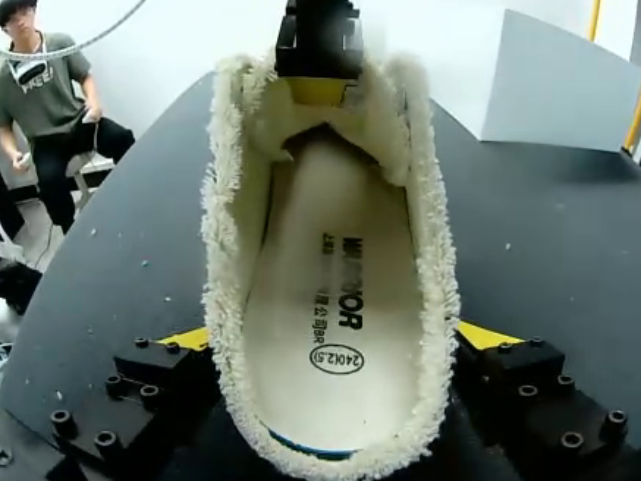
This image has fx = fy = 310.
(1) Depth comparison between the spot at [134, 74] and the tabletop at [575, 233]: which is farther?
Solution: the spot at [134, 74]
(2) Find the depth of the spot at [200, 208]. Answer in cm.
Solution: approx. 20.1 cm
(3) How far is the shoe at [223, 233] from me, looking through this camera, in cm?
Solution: approx. 9.0 cm
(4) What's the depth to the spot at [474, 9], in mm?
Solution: approx. 220 mm
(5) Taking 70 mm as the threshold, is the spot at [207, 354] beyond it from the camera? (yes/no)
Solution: yes
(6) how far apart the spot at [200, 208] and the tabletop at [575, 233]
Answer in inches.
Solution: approx. 10.8 in
